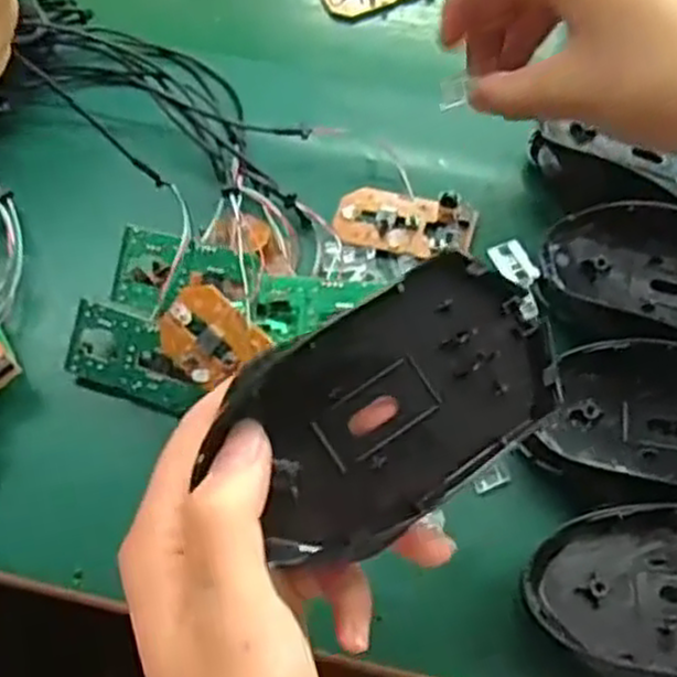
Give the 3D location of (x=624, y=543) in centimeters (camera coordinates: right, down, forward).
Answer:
(11.3, 8.0, 32.5)

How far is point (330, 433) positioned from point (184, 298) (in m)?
0.139

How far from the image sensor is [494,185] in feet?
1.410

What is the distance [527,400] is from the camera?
0.834ft

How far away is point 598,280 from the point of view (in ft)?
1.217

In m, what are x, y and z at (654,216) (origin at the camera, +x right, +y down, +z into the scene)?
(0.142, -0.055, 0.369)

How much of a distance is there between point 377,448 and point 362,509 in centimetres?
1.9

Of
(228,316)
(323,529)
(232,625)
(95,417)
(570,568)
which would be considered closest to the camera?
(232,625)

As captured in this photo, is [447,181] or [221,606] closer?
[221,606]

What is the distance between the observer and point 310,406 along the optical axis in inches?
9.76

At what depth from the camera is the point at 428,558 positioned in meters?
0.244

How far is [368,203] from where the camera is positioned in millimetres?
418

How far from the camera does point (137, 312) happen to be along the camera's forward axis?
37.1cm

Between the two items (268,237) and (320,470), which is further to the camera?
(268,237)

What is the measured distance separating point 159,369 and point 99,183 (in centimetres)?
13.8

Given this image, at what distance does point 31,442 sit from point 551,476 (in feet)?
0.771

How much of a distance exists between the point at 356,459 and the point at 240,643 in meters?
0.062

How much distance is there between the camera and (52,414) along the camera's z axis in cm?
39.3

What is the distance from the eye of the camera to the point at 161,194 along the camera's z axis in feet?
1.503

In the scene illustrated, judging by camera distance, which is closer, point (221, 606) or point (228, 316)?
point (221, 606)

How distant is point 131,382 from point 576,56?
0.230m

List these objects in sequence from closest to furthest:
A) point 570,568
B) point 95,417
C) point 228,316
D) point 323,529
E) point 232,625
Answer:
point 232,625 → point 323,529 → point 570,568 → point 228,316 → point 95,417

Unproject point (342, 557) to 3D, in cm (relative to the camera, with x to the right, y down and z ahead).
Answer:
(0.1, 6.6, 24.9)
